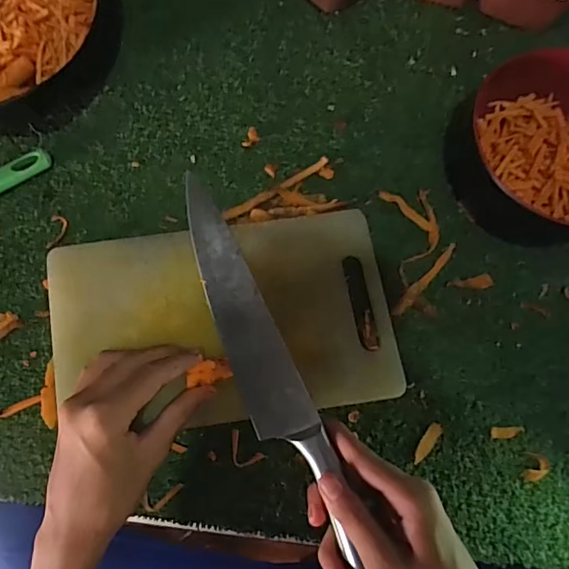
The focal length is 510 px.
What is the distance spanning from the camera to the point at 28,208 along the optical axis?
390 millimetres

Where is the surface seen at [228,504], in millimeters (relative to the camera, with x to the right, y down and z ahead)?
(-39, 151, 324)

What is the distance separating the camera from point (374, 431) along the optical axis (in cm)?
35.8

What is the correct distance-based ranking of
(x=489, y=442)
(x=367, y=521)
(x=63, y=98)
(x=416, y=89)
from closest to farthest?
(x=367, y=521) < (x=489, y=442) < (x=63, y=98) < (x=416, y=89)

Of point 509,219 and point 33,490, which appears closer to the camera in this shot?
point 33,490

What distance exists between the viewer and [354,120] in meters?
0.454

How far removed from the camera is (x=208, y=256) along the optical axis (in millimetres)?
351

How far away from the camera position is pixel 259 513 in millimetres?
326

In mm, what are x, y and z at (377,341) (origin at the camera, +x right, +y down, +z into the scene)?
(65, 44, 377)

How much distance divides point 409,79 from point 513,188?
13.3cm

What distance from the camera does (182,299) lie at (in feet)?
1.201

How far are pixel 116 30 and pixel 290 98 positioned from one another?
0.545 ft

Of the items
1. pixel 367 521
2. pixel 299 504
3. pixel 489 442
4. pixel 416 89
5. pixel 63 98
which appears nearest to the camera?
pixel 367 521

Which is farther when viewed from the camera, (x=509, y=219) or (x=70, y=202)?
(x=509, y=219)

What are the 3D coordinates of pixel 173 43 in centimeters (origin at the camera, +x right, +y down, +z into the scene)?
(-10.0, -20.5, 46.0)

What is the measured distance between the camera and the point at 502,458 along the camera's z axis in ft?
1.211

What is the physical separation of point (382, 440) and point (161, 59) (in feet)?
1.190

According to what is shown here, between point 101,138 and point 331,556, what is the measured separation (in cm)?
36.2

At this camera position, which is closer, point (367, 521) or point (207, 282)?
point (367, 521)

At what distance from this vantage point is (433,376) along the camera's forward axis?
1.253ft

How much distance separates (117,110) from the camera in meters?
0.432

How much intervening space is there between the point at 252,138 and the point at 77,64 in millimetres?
165

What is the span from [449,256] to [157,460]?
270 mm
